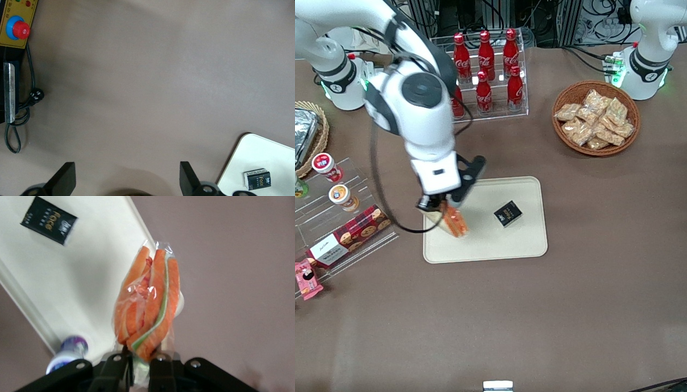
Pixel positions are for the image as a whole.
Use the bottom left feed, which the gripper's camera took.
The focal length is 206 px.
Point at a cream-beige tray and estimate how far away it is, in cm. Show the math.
Location: (66, 275)
Edges: (3, 286), (139, 214)
Span in the image = √((139 − 3)² + (286 − 214)²) = 154 px
Actual span ≈ 27.5 cm
Distance from the camera = focal length × actual span / span in the image = 206 × 27.5 / 154 = 36.8 cm
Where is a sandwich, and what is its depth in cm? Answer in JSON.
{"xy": [148, 304], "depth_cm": 14.9}
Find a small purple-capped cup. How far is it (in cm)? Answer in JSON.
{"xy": [66, 352], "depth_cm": 33.4}
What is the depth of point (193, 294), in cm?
44.1
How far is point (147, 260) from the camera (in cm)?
17.9
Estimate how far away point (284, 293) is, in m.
0.492
